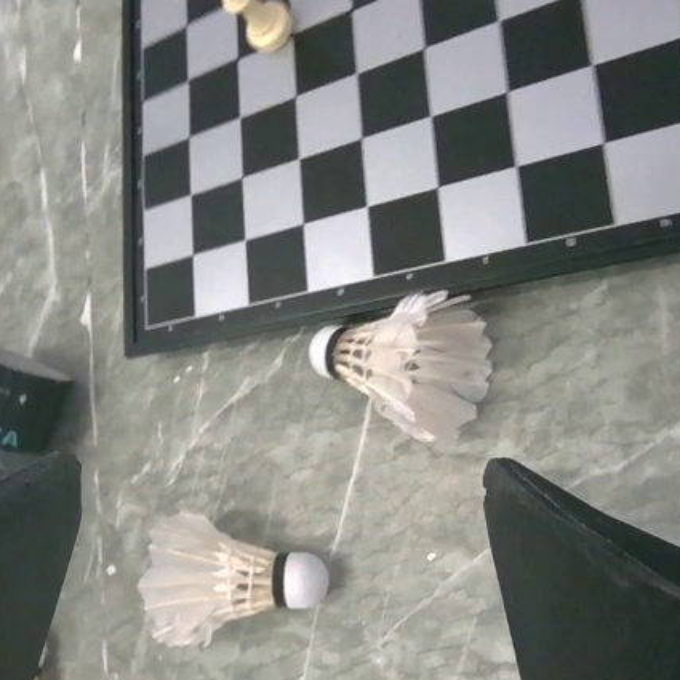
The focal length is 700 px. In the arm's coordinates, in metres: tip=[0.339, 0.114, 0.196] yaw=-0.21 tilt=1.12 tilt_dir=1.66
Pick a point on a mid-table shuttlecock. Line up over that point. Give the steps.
Mid-table shuttlecock: at (215, 580)
Where the gripper would land: (510, 482)
Offset right in the image ≈ -0.130 m
Offset up in the image ≈ -0.046 m
Image right, in the arm's axes = (cos(yaw), sin(yaw)) = (cos(-0.21), sin(-0.21)) = (0.978, -0.208)
Image up, in the arm's axes = (-sin(yaw), cos(yaw)) = (0.208, 0.978)
Move = offset right × image right + offset up × image up = -0.130 × (0.978, -0.208) + (-0.046) × (0.208, 0.978) = (-0.137, -0.018) m
Goal = tip + move = (0.339, 0.114) + (-0.137, -0.018) = (0.202, 0.096) m
Distance to move = √((-0.137)² + (-0.018)²) = 0.138 m
Already lined up (within 0.02 m)? 0.138 ≥ 0.02, so no
